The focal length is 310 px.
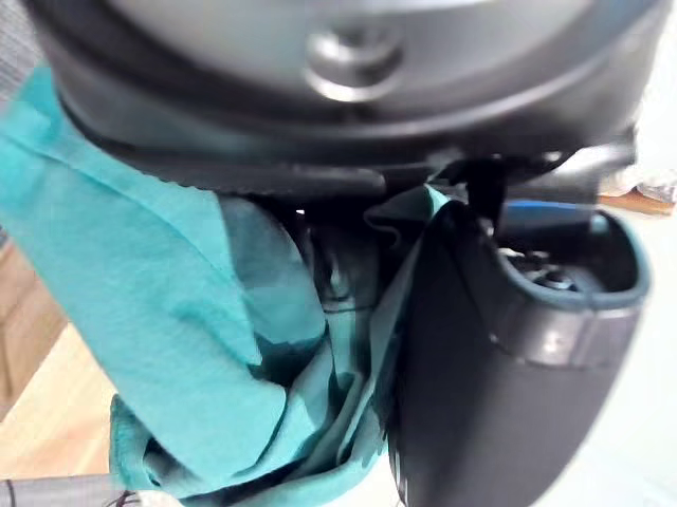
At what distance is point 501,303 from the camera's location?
0.143 ft

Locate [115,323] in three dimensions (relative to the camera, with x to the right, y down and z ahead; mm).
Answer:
(-53, 12, 70)

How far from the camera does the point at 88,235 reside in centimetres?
6.5

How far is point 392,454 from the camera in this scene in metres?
0.090

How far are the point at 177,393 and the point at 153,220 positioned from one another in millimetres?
41

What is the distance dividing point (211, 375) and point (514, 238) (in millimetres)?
71

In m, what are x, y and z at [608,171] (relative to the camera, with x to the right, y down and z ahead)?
(0.040, -0.016, 0.049)

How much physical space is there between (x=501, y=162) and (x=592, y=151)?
13 mm

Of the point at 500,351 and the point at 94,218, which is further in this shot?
the point at 94,218

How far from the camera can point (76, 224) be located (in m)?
0.065

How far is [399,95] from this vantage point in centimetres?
4.5

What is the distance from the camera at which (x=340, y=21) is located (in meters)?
0.039

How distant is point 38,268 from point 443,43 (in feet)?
0.289

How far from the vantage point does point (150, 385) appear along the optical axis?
74 millimetres

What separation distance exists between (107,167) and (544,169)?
8.0 cm

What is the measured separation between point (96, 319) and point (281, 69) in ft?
0.217

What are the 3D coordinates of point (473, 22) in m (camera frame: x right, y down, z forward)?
(0.015, -0.031, 0.039)

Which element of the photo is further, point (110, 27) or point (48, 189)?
point (48, 189)

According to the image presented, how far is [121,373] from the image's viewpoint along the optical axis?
7.3 centimetres

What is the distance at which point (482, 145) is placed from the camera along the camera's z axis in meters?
0.049
